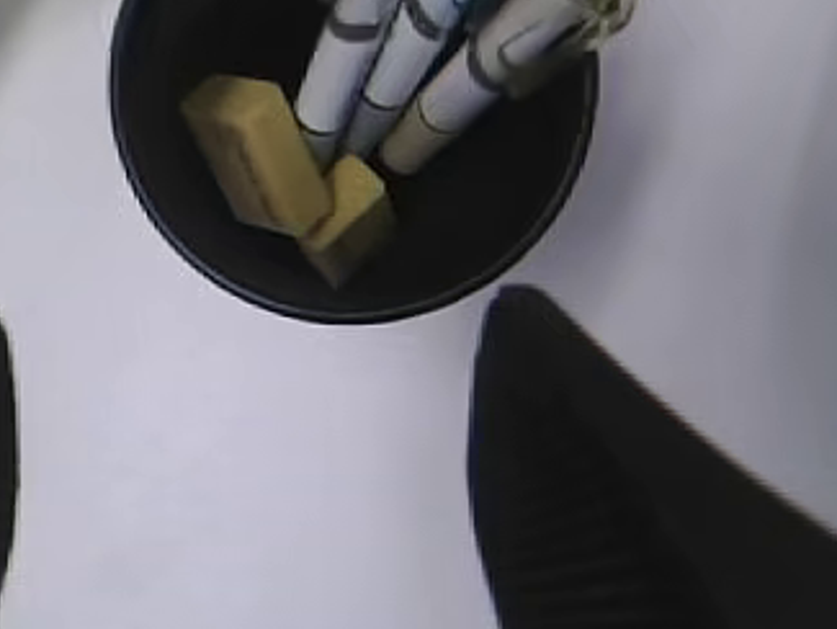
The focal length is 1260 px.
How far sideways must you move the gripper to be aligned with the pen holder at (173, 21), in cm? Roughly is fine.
left 1 cm

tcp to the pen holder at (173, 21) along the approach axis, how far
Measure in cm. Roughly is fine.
13 cm

